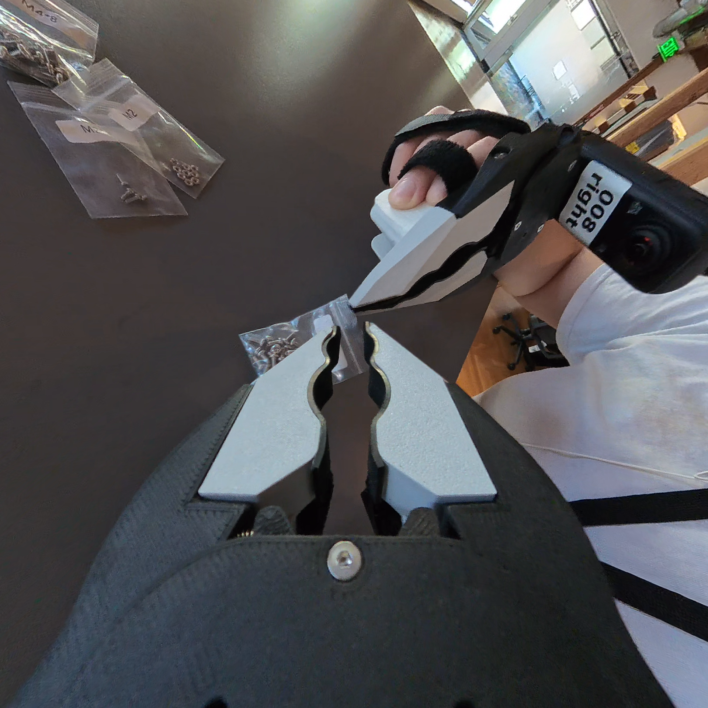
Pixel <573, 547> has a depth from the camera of 55 millimeters.
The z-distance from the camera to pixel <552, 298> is 354 millimeters.
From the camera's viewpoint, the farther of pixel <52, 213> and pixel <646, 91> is pixel <646, 91>.
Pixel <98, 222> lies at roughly 127 millimeters from the camera.
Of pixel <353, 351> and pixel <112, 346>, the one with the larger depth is pixel <353, 351>.
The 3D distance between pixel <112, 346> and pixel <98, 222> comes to 56 millimeters.
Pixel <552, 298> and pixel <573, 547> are 372 millimeters apart.
